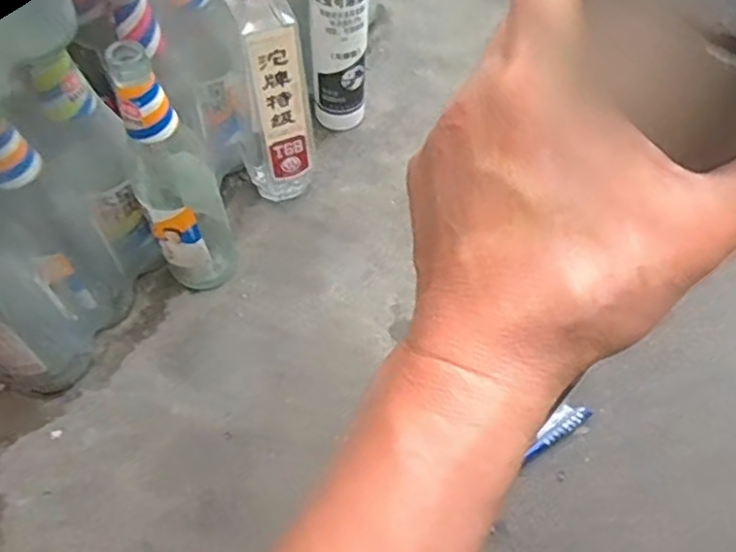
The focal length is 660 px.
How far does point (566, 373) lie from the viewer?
19.1cm

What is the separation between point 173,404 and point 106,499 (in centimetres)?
9.4

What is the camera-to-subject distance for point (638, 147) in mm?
184

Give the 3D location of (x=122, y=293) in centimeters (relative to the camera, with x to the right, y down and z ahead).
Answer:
(-23.2, 1.7, 63.2)

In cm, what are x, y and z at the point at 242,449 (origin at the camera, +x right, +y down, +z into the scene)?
(-11.1, 15.4, 59.1)

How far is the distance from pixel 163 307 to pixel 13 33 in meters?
0.294

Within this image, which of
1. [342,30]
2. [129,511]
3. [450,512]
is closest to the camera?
[450,512]

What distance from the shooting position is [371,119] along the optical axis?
0.793 meters

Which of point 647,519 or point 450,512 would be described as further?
point 647,519

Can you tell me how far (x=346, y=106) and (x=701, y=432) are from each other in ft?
1.630

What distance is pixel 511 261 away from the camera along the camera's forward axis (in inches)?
7.24

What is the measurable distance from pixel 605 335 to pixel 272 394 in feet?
1.545

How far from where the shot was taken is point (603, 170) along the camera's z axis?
181 millimetres

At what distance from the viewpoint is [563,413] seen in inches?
24.13

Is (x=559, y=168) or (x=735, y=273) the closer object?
(x=559, y=168)

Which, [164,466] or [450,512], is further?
[164,466]

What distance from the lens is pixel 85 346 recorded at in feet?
1.993

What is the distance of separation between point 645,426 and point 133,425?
1.538 feet

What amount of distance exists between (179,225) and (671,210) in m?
0.458

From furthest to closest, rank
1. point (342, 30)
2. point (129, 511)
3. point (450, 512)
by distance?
point (342, 30) > point (129, 511) > point (450, 512)

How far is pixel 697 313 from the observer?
669mm

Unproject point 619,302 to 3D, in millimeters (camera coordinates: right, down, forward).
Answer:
(69, 7, 181)

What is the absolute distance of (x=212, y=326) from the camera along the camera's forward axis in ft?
2.126
